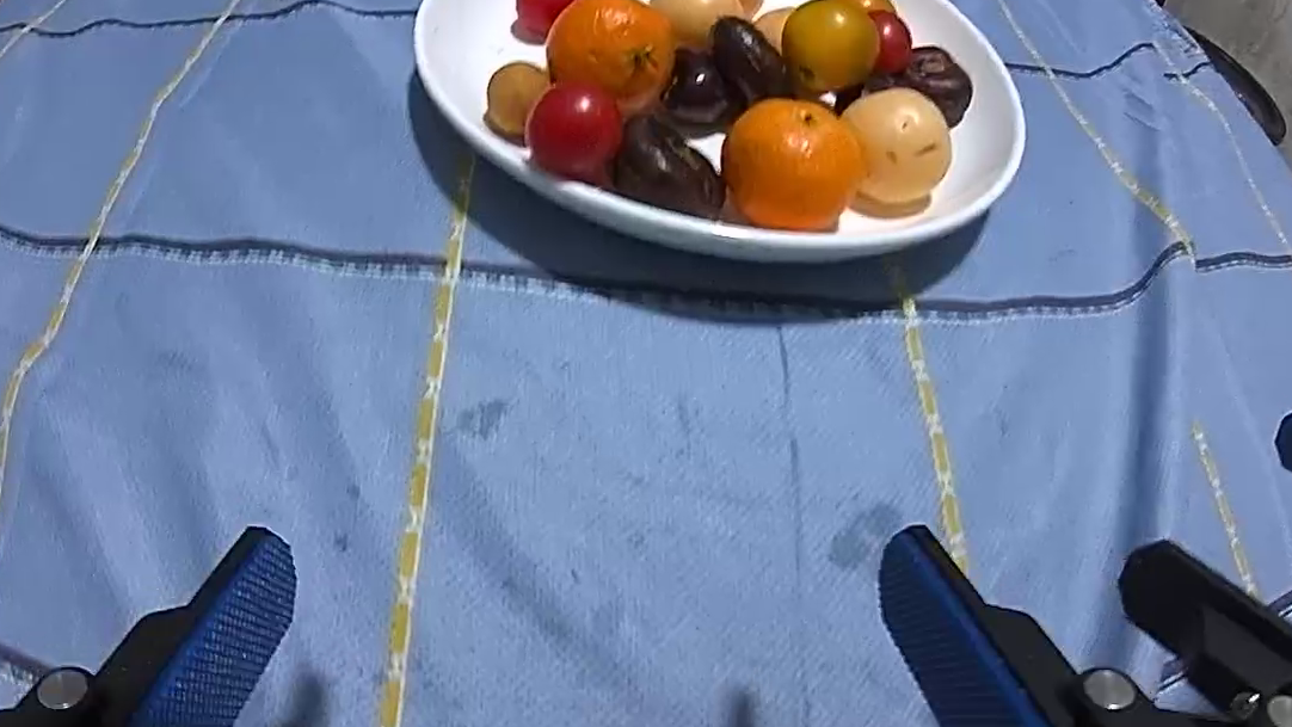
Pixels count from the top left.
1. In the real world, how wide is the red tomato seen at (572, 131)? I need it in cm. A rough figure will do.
around 3 centimetres
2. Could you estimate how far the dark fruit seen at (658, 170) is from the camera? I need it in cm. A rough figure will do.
around 22 centimetres
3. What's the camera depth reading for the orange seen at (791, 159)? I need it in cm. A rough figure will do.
around 22 centimetres
